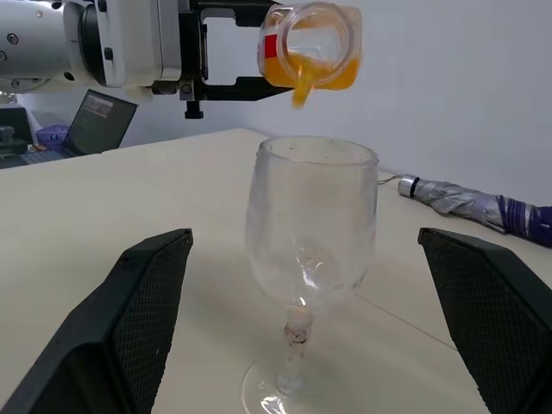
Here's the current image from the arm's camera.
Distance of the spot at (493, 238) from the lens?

about 18.4 in

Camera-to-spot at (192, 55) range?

about 8.0 in

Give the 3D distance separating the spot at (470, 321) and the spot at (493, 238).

about 18.4 in

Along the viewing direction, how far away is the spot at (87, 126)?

about 40.5 in

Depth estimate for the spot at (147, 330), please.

about 2.7 in

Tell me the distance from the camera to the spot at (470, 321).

about 3.1 in

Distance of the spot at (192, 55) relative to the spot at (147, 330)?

about 7.0 in

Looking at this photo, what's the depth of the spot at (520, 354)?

about 2.5 in

